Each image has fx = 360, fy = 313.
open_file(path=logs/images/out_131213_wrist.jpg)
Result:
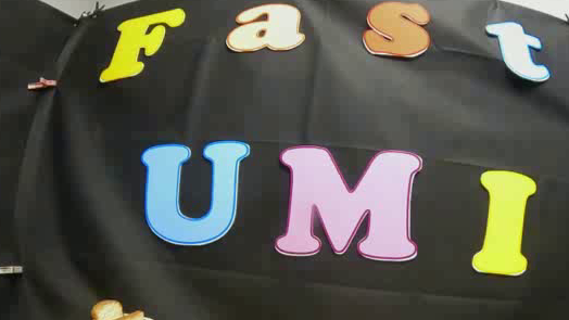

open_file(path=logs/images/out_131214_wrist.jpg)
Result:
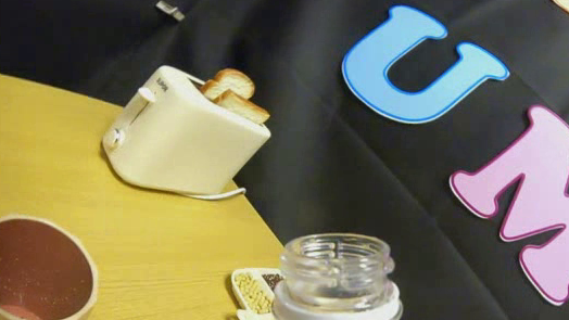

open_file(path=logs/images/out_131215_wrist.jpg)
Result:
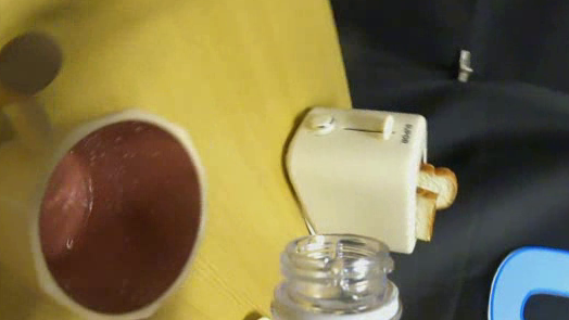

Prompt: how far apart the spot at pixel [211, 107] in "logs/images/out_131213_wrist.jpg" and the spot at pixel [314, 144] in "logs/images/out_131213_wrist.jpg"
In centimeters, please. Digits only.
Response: 32.4

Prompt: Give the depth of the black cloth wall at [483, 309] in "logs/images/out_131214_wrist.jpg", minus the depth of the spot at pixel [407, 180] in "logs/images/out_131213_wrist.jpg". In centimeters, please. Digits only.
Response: -31.3

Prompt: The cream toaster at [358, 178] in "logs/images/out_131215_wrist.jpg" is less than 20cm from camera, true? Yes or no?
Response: no

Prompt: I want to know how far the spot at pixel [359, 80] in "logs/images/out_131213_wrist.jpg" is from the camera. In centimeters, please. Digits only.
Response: 94.7

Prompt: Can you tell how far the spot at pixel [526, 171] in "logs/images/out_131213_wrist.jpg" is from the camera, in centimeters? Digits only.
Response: 79.5

